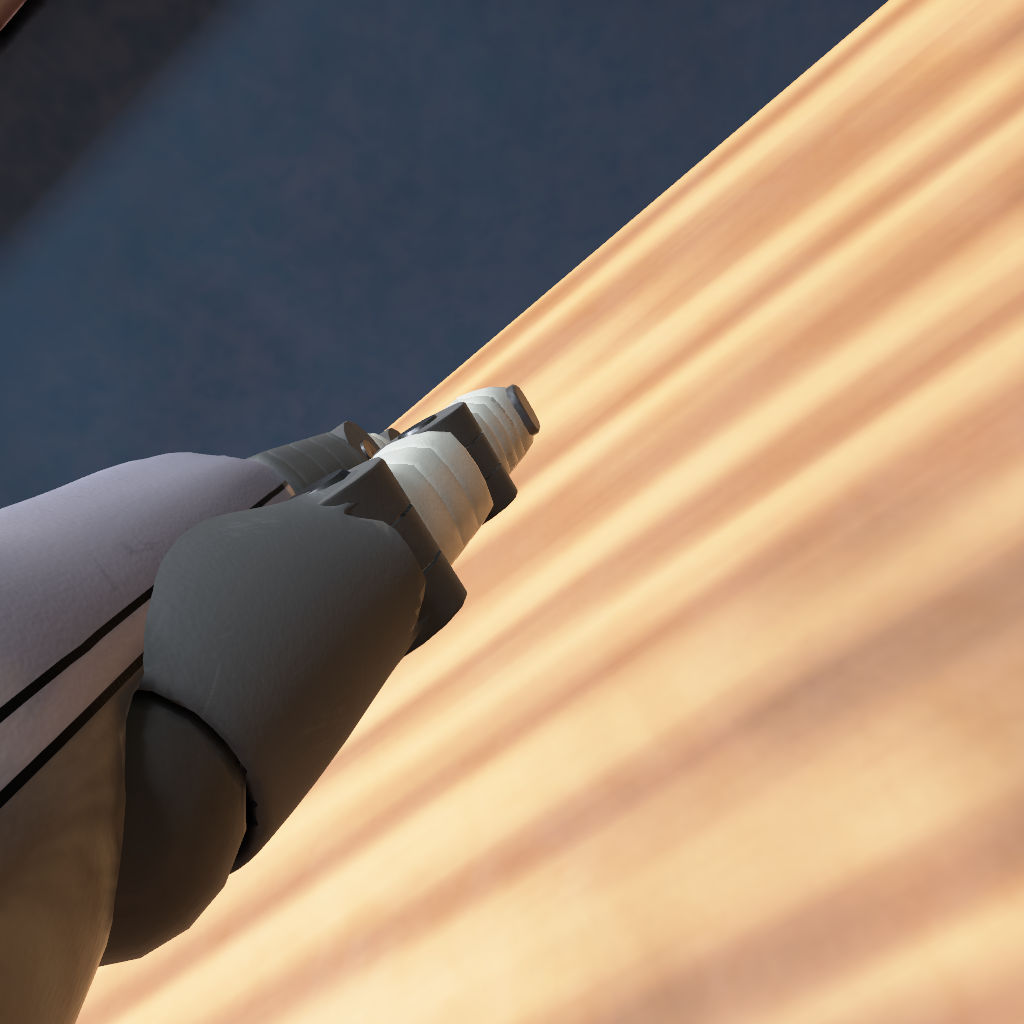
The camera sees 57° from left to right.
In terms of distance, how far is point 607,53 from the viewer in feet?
4.726

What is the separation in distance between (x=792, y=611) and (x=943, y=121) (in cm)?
23.3

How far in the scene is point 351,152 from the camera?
1.447 m

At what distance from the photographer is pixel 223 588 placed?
0.279 ft

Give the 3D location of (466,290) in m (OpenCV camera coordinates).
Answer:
(-0.079, -0.387, 1.633)

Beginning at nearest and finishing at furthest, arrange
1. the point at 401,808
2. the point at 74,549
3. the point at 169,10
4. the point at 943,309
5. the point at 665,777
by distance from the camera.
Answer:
the point at 74,549
the point at 665,777
the point at 943,309
the point at 401,808
the point at 169,10

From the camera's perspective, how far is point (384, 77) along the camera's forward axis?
1391mm

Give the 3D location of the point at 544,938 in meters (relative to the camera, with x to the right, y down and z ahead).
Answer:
(0.011, 0.140, 0.307)

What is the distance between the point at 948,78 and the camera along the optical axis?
1.344 ft

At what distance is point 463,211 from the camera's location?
154.4 centimetres

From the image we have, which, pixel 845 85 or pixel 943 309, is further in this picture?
pixel 845 85

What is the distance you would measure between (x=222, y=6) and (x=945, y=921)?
4.651ft

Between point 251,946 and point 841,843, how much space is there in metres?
0.257

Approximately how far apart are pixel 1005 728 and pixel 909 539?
7.0 cm

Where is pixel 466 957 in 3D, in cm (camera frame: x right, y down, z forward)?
(-1.6, 15.4, 32.2)

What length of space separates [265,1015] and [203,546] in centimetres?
34.5

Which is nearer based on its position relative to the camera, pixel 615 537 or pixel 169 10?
pixel 615 537

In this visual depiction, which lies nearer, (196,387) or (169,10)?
(169,10)

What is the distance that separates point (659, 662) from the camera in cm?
33.8

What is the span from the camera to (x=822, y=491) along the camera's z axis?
13.12 inches

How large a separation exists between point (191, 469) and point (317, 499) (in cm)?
1.5

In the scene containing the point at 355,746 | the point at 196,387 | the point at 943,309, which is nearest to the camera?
the point at 943,309

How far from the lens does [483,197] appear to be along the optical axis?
5.043ft
